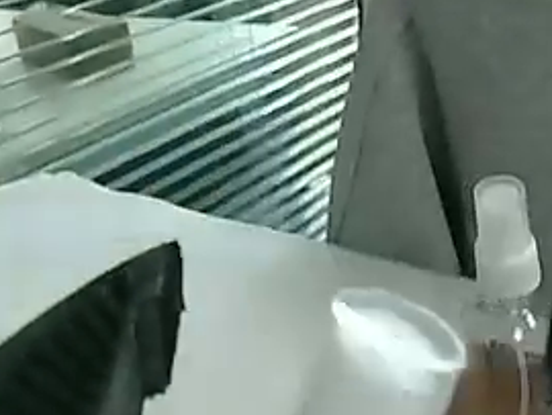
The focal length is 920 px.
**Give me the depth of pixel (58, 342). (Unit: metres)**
0.111 m

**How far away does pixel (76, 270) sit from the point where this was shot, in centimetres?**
64.2 cm

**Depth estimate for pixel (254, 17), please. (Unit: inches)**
39.9 in

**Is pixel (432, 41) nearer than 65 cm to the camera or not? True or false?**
True

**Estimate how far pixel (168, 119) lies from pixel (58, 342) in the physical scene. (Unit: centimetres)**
85.9 cm

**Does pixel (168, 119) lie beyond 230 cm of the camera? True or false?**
False

